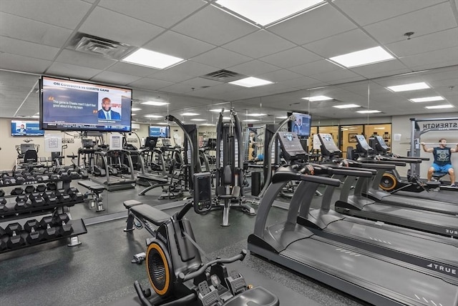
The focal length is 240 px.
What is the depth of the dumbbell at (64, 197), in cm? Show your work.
Endpoints: (56, 196), (70, 196)
True span ~ 17.6 cm
Span in pixels = 70 - 56 = 14 px
Distance from the camera = focal length * true span / span in pixels = 240 * 17.6 / 14 = 301.7 cm
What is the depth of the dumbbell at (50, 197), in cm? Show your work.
Endpoints: (43, 198), (57, 198)
True span ~ 17.6 cm
Span in pixels = 57 - 43 = 14 px
Distance from the camera = focal length * true span / span in pixels = 240 * 17.6 / 14 = 301.7 cm
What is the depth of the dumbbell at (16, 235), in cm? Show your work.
Endpoints: (14, 222), (14, 248)
True span ~ 28.5 cm
Span in pixels = 248 - 222 = 26 px
Distance from the camera = focal length * true span / span in pixels = 240 * 28.5 / 26 = 263.1 cm
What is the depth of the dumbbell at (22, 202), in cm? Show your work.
Endpoints: (14, 205), (31, 205)
True span ~ 19.4 cm
Span in pixels = 31 - 14 = 17 px
Distance from the camera = focal length * true span / span in pixels = 240 * 19.4 / 17 = 273.9 cm
